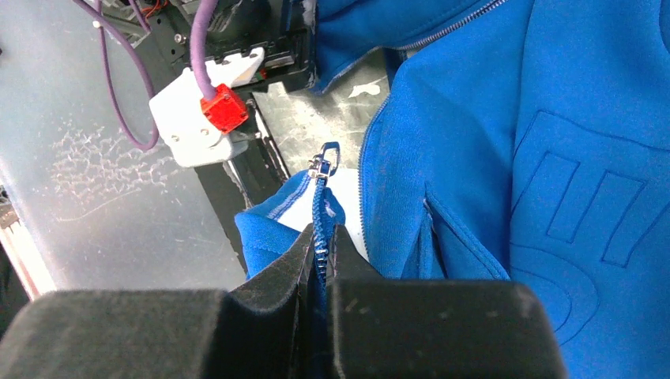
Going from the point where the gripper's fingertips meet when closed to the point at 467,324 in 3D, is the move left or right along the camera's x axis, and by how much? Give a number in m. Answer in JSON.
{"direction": "right", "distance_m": 0.017}

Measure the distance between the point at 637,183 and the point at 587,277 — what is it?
79mm

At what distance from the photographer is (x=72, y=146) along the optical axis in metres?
0.504

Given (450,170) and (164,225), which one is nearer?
(450,170)

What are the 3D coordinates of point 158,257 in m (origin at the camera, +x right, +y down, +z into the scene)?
(-0.262, 0.100, 0.488)

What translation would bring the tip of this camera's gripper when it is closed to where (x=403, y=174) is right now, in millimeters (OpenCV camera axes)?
(41, -26, 47)

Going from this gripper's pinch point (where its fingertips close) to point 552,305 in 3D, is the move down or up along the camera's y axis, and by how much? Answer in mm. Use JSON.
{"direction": "down", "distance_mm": 78}

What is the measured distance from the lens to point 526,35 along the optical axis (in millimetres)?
240

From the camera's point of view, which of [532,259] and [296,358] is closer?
[296,358]

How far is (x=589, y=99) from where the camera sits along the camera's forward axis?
24.4cm

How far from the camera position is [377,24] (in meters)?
0.287

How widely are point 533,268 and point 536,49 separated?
16.7 centimetres

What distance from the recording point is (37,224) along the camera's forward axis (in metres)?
0.565

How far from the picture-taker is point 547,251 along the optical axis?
0.877 ft

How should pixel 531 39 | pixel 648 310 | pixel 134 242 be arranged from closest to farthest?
pixel 531 39 < pixel 648 310 < pixel 134 242

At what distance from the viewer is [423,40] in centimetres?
28.8

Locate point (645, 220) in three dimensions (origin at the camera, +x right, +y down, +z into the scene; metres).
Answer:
(0.224, 0.024, 0.249)

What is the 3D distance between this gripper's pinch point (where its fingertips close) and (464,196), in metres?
0.144

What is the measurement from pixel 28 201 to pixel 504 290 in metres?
0.752

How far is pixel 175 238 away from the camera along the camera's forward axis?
0.471 m

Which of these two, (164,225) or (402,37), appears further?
(164,225)

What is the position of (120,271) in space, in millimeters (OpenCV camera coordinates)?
(-338, 128, 520)

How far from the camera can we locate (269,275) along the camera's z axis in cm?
8.6

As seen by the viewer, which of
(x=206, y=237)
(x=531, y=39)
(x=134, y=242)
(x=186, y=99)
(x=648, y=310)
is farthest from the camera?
(x=134, y=242)

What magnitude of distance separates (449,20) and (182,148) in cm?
21.7

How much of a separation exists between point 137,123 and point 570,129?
0.489m
